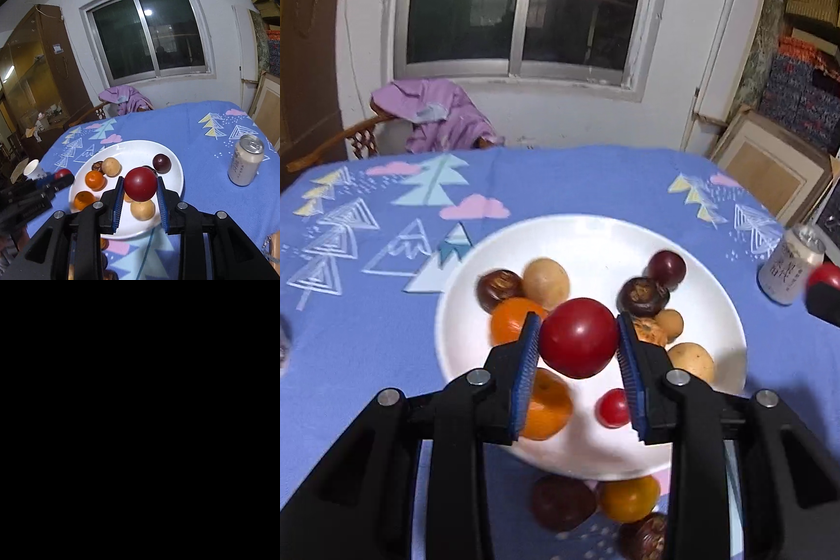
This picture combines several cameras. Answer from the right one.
Operator: The red fruit at (x=578, y=337) less wide than 6.7 centimetres?
Robot: yes
Operator: Camera distance of the plate at (x=581, y=233) (cm)? Leave out the unit.
Robot: 31.8
